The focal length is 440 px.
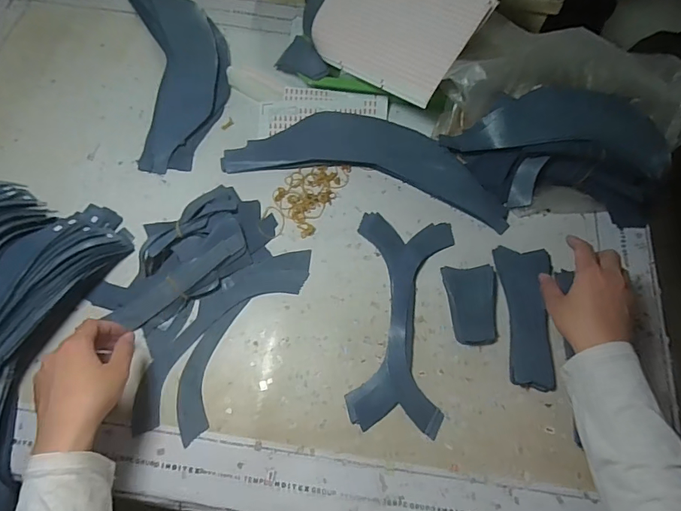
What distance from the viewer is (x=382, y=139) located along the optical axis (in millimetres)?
601

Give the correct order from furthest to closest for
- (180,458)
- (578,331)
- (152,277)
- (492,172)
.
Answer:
(492,172)
(152,277)
(180,458)
(578,331)

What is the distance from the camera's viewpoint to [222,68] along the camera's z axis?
0.642 metres

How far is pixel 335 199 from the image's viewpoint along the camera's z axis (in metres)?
0.577

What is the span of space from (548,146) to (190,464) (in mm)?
551

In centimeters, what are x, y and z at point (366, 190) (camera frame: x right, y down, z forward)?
(3.4, -8.6, 58.4)

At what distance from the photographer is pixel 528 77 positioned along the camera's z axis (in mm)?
547

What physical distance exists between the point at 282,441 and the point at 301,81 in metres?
0.475

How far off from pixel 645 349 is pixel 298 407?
0.403 metres

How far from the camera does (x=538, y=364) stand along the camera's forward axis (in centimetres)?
48.9

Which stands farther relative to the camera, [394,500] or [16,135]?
[16,135]

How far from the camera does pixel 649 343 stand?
509mm

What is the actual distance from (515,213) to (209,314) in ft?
1.337

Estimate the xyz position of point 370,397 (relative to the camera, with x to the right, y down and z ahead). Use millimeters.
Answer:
(33, 153, 475)

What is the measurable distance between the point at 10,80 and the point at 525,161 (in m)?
0.727

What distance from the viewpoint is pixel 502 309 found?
0.523 m

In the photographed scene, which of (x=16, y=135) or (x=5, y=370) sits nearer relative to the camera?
(x=5, y=370)

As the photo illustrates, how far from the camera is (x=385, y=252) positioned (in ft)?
1.797

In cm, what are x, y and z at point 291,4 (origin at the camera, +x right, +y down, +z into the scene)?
(-8.2, -42.0, 73.6)

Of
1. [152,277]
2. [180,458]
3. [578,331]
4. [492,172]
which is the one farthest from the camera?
[492,172]

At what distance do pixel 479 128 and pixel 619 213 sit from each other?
0.210 m

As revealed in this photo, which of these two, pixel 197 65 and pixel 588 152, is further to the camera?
pixel 197 65

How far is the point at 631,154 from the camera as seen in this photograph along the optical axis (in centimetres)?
56.2
